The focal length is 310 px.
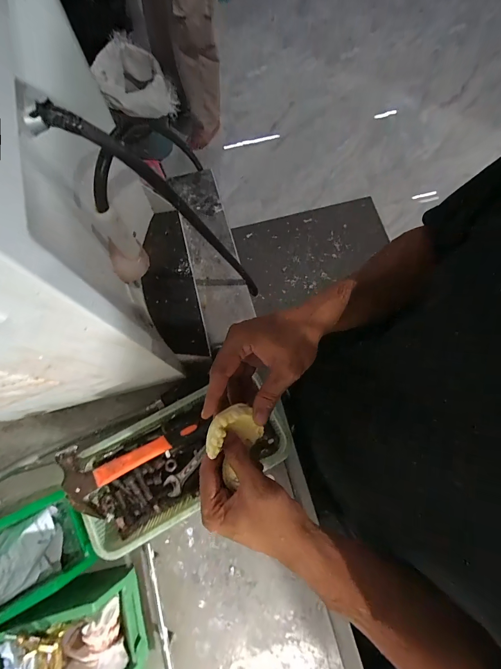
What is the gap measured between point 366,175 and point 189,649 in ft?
6.178

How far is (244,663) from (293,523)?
0.925ft

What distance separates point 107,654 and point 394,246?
58.7 cm

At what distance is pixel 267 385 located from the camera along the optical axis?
304 millimetres

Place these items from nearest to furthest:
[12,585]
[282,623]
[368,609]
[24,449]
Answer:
[368,609] → [12,585] → [282,623] → [24,449]

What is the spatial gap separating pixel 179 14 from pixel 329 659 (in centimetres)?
169.8

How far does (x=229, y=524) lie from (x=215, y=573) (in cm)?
21.4

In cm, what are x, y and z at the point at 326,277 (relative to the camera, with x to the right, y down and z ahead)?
(37.0, -28.0, 150.3)

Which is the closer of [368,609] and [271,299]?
[368,609]

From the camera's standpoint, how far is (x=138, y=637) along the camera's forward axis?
0.383 m

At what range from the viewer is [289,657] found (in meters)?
0.401

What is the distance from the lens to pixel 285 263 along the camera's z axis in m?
1.510

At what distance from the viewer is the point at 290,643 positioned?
0.406 meters

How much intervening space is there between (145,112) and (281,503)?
5.209 ft

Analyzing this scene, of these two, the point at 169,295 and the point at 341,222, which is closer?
the point at 169,295

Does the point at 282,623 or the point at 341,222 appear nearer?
the point at 282,623

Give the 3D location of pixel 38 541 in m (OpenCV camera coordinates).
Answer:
(-0.272, 0.265, 0.394)

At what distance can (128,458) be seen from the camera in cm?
40.1

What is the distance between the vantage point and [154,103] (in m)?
1.320

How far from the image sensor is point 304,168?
5.372ft

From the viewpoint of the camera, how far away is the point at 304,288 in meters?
1.503

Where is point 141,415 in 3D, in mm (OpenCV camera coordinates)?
(-171, 127, 482)

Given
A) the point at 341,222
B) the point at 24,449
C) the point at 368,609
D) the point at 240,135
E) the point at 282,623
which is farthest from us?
the point at 240,135
